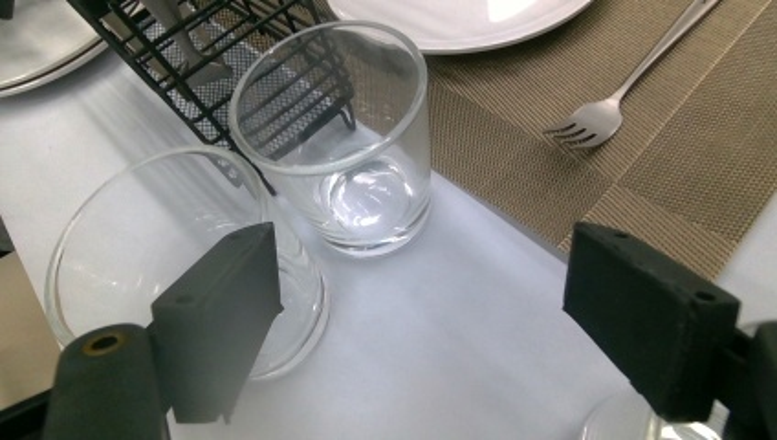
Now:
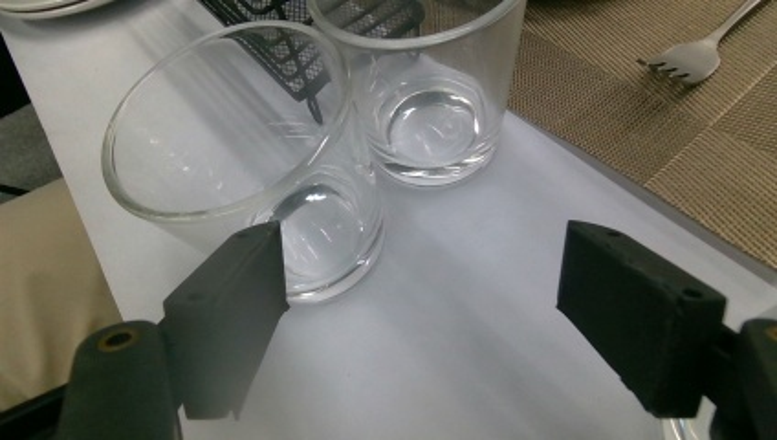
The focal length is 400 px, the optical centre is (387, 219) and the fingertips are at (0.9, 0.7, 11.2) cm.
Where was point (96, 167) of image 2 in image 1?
[47, 248]
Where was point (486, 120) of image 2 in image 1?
[418, 191]
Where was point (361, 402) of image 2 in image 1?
out of view
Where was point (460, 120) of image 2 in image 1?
[394, 191]
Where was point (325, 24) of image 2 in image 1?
[243, 148]
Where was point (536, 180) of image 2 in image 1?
[466, 244]
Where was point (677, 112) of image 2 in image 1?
[587, 170]
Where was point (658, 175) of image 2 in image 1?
[571, 234]
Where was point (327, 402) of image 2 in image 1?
out of view
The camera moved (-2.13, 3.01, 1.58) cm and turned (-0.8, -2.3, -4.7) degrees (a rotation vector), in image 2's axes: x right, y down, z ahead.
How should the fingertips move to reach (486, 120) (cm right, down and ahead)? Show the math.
Same point in image 1: (418, 191)
Lens distortion: small
Without the rotation = (418, 191) rotated by (0.8, 2.3, 4.7) degrees = (437, 189)
Disparity in y = 189 − 120 = 69 px
Pixels from centre = 189 − 219 = -30 px
Depth = (focal length × move down − pixels from centre × move ahead) ÷ disparity = (400 × 3.01 − (-30) × 1.58) ÷ 69 = (1204 − (-47.4)) ÷ 69 = 1251.4 ÷ 69 = 18.1 cm
Right of the camera = (x − centre x) × depth ÷ focal length = (486 − 387) × 18.1 ÷ 400 = 4.5 cm
Down from the camera = (y − centre y) × depth ÷ focal length = (120 − 219) × 18.1 ÷ 400 = -4.5 cm
From the fingertips = (right, down, depth) − fingertips = (4.5, -4.5, 18.1) − (0.9, 0.7, 11.2) = (3.6, -5.2, 6.9) cm
Between the fingers? no
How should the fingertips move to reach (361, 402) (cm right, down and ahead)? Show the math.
Same point in image 1: out of view, so can't triangulate
Depth ≈ 14.7 cm
Right of the camera = (x − centre x) × depth ÷ focal length = (361 − 387) × 14.7 ÷ 400 = -1.0 cm
Down from the camera = (y − centre y) × depth ÷ focal length = (402 − 219) × 14.7 ÷ 400 = 6.7 cm
From the fingertips = (right, down, depth) − fingertips = (-1.0, 6.7, 14.7) − (0.9, 0.7, 11.2) = (-1.9, 6.0, 3.5) cm
Between the fingers? no
